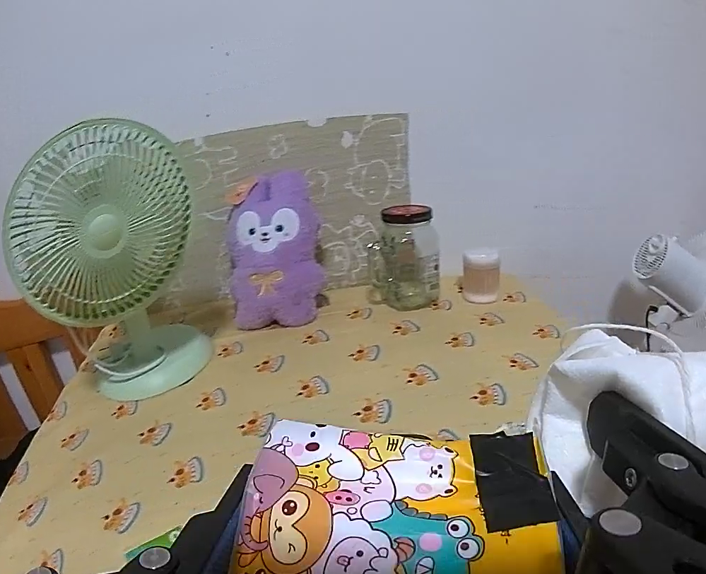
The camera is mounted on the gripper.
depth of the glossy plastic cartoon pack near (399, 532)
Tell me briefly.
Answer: The depth of the glossy plastic cartoon pack near (399, 532) is 0.079 metres.
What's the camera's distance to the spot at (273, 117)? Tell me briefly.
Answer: The depth of the spot at (273, 117) is 0.621 metres.
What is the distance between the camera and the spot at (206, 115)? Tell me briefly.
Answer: The spot at (206, 115) appears at a camera distance of 0.605 metres.
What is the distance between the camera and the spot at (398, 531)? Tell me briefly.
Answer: The range from the camera to the spot at (398, 531) is 0.079 metres.
